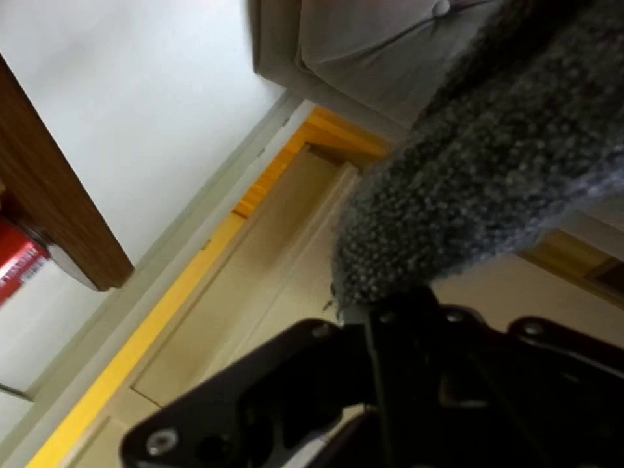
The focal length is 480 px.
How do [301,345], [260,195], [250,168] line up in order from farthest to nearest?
[260,195]
[250,168]
[301,345]

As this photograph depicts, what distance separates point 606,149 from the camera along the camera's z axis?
11.2 centimetres

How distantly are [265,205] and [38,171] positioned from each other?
4.537 feet

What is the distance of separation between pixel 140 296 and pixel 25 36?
0.37 m

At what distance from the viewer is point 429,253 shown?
0.13 metres

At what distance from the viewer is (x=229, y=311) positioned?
1.49 m

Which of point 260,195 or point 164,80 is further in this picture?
point 260,195

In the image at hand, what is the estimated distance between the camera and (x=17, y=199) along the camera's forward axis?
12.58 inches

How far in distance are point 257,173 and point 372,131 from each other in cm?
21.3

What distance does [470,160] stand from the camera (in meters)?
0.12

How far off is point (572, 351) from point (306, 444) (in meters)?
0.07

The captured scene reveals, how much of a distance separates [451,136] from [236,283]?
4.730 ft

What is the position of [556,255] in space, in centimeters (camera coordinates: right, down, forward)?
(80.3, 7.2, 157.3)

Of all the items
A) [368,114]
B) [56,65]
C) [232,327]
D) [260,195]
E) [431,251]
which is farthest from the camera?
[260,195]

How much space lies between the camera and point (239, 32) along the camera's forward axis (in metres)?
0.59

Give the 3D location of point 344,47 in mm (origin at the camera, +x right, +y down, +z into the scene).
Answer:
(36, -208, 533)

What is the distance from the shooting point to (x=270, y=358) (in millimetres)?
108

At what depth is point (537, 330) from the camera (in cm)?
11.8

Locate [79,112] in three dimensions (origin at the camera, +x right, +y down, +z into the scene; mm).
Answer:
(-209, -109, 429)

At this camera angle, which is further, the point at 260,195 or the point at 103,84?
the point at 260,195

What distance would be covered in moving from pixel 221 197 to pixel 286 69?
0.672 ft

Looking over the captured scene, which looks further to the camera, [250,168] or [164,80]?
[250,168]

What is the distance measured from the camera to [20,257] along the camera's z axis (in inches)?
14.94
